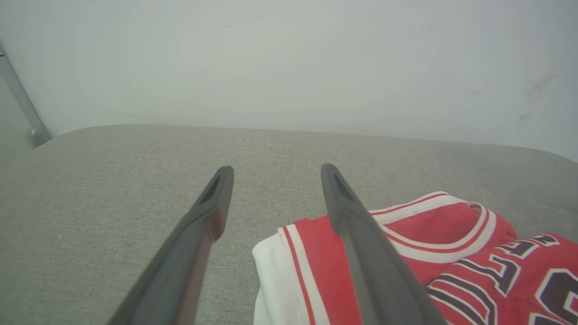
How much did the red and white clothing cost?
I can't tell what it cost from a photo.
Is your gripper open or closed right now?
It's open.
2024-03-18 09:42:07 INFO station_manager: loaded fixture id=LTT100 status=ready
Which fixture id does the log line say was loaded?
The log line says fixture LTT100 was loaded.
Distance of the spot at pixel (182,31) from the lens?
From the viewpoint of this photo, the spot at pixel (182,31) is 48.1 centimetres away.
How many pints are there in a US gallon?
8 pints
The garment at (452,243) — depth?
The garment at (452,243) is at a depth of 19.9 centimetres.
Let me check the distance from the spot at pixel (505,65) to the garment at (452,243).
The segment joining the spot at pixel (505,65) and the garment at (452,243) has a length of 61.1 centimetres.
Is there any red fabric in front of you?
Yes, there is.
